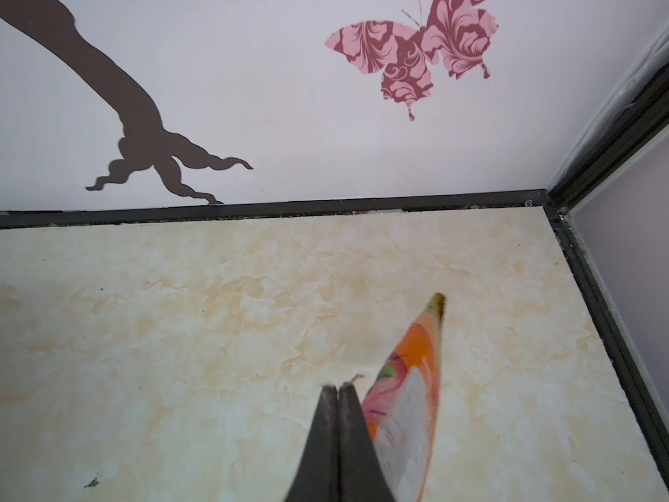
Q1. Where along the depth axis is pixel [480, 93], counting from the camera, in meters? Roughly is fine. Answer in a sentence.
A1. Along the camera's viewing axis, pixel [480, 93] is 0.34 meters out.

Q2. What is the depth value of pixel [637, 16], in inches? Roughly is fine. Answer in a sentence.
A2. The estimated depth of pixel [637, 16] from the camera is 11 inches.

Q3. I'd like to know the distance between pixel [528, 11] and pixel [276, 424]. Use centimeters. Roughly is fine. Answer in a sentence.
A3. Pixel [528, 11] and pixel [276, 424] are 47 centimeters apart.

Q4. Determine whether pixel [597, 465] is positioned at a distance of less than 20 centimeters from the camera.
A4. no

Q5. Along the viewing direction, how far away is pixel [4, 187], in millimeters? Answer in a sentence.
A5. From where the picture was taken, pixel [4, 187] is about 440 millimeters away.

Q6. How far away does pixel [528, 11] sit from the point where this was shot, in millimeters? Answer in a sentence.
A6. Pixel [528, 11] lies at roughly 271 millimeters from the camera.

